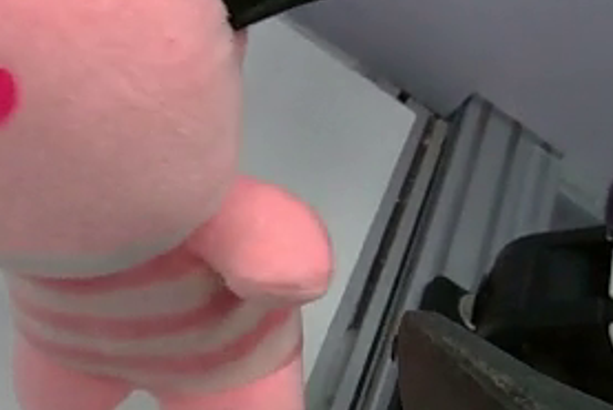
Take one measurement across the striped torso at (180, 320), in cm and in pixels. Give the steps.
Real span ≈ 8.1 cm
Endpoints: (22, 333), (298, 312)
Apparent span = √((298 - 22)² + (333 - 312)²) = 277 px
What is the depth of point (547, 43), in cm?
64.8
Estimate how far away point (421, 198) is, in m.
0.619
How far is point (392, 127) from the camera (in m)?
0.639
